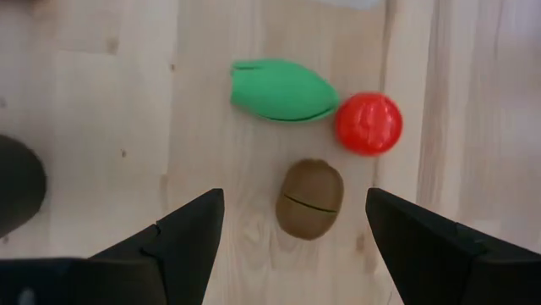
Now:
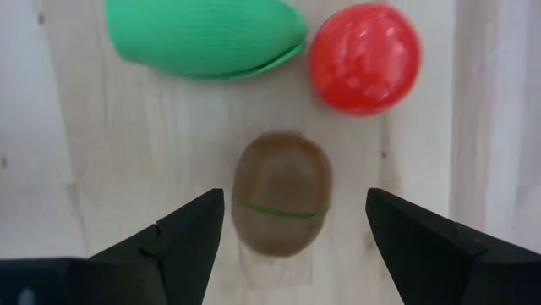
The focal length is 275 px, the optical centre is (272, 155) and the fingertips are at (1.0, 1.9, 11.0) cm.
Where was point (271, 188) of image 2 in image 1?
[307, 189]
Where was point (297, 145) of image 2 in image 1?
[325, 167]
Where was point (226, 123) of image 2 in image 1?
[276, 148]
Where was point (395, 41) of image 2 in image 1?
[388, 115]
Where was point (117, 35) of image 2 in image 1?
[236, 90]
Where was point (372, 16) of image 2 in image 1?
[377, 100]
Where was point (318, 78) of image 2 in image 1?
[341, 130]
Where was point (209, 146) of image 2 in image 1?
[262, 161]
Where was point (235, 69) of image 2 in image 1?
[294, 117]
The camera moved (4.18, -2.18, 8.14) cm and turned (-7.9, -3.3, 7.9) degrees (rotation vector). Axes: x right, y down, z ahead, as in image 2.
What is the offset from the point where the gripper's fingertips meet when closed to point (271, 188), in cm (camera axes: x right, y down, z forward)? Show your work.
Match in image 1: (307, 189)
Lens distortion: small
Corrected for the turn = (307, 189) rotated by (7.9, 3.3, -7.9) degrees = (325, 145)
Parallax in x = 325 - 271 = 54 px
Pixels from centre = 325 - 272 = 53 px
Depth = (focal length · move right - pixels from centre · move ahead) / parallax = (275 · 4.18 - 53 · 8.14) / 54 = (1149.5 - 431.42) / 54 = 718.08 / 54 = 13.3 cm
Right of the camera = (x - centre x) · depth / focal length = (271 - 272) · 13.3 / 275 = 0.0 cm
Down from the camera = (y - centre y) · depth / focal length = (188 - 155) · 13.3 / 275 = 1.6 cm
From the fingertips = (right, down, depth) - fingertips = (0.0, 1.6, 13.3) - (1.0, 1.9, 11.0) = (-1.0, -0.3, 2.3) cm
Between the fingers? no
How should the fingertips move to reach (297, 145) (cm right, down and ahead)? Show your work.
Match in image 1: (325, 167)
Lens distortion: small
Corrected for the turn = (325, 167) rotated by (7.9, 3.3, -7.9) degrees = (340, 120)
Parallax in x = 340 - 297 = 43 px
Pixels from centre = 340 - 272 = 68 px
Depth = (focal length · move right - pixels from centre · move ahead) / parallax = (275 · 4.18 - 68 · 8.14) / 43 = (1149.5 - 553.52) / 43 = 595.98 / 43 = 13.9 cm
Right of the camera = (x - centre x) · depth / focal length = (297 - 272) · 13.9 / 275 = 1.3 cm
Down from the camera = (y - centre y) · depth / focal length = (145 - 155) · 13.9 / 275 = -0.5 cm
From the fingertips = (right, down, depth) - fingertips = (1.3, -0.5, 13.9) - (1.0, 1.9, 11.0) = (0.3, -2.4, 2.9) cm
Between the fingers? no
